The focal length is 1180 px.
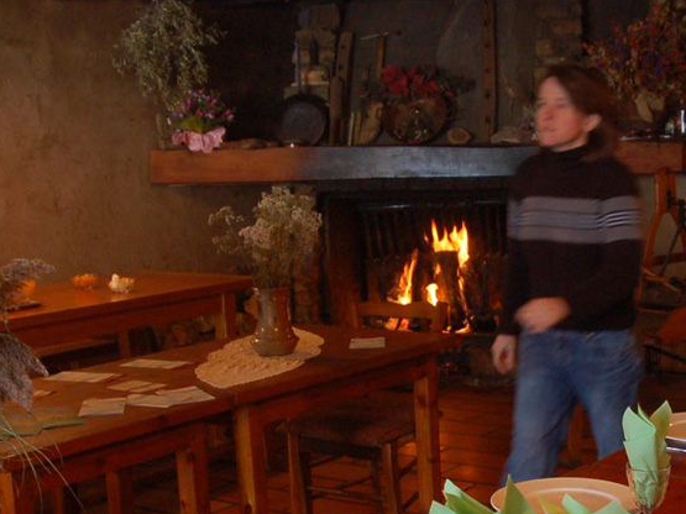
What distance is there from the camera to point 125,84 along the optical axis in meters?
7.68

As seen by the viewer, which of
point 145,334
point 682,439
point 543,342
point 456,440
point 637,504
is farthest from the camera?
point 145,334

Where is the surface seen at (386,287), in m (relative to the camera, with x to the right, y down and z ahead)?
(0.28, 0.20, 7.73)

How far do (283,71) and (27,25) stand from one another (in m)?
1.90

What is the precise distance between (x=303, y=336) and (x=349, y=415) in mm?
313

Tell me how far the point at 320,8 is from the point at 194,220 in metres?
1.68

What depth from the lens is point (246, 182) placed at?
764 centimetres

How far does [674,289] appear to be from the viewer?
628cm

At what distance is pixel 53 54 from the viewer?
7.26 m

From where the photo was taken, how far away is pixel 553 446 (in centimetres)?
327

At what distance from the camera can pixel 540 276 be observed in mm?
3303

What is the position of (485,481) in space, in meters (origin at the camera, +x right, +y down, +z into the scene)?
(0.61, 0.96, 4.95)

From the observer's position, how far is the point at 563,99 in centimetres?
314

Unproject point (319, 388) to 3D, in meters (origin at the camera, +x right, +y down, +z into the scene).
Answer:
(-0.07, 0.39, 3.51)

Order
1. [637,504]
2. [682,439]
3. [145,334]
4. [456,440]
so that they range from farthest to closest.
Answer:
[145,334] > [456,440] > [682,439] > [637,504]

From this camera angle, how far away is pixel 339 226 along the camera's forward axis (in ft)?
26.0

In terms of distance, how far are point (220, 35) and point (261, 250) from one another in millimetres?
4563

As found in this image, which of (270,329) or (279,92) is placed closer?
(270,329)

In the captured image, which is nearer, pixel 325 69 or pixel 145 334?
pixel 145 334

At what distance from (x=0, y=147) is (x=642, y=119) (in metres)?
3.66

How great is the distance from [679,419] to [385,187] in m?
5.15

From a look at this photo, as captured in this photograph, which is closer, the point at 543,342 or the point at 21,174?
the point at 543,342

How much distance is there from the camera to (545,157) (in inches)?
130
